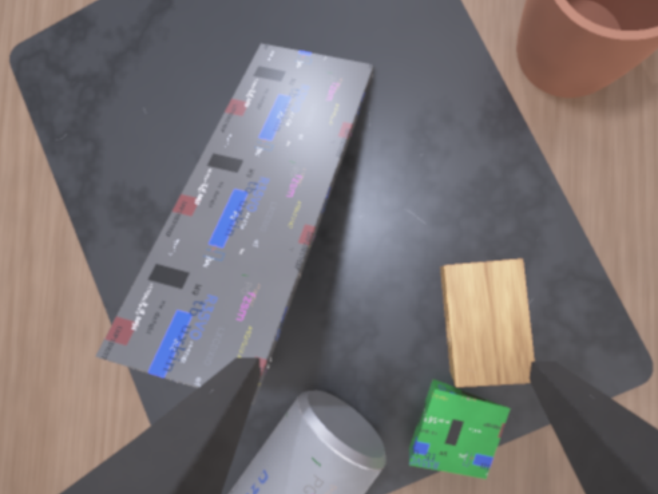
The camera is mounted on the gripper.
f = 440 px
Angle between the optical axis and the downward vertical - 11 degrees
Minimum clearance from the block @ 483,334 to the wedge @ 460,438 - 0.008 m
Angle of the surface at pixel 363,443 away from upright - 0 degrees
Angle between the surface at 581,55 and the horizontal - 89 degrees
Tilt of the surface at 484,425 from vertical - 63 degrees
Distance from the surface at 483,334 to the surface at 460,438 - 0.075 m
